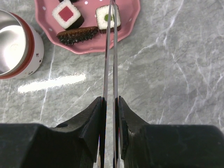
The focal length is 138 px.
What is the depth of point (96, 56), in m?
0.27
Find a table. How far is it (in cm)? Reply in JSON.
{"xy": [175, 69], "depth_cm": 27.0}
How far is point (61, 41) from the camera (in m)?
0.24
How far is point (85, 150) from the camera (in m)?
0.07
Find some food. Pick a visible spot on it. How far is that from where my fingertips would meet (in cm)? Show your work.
Where the fingertips would meet: at (109, 100), depth: about 14.9 cm
Food: at (67, 15), depth: about 23.9 cm
Forward = object depth - fingertip depth = 23.9 - 14.9 = 9.0 cm
Right of the fingertips: about -7.7 cm
Down from the fingertips: about -13.8 cm
Straight-line distance = sqrt(forward^2 + right^2 + down^2) = sqrt(9.0^2 + (-7.7)^2 + (-13.8)^2) = 18.2 cm
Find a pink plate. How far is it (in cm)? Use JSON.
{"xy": [87, 46], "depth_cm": 26.3}
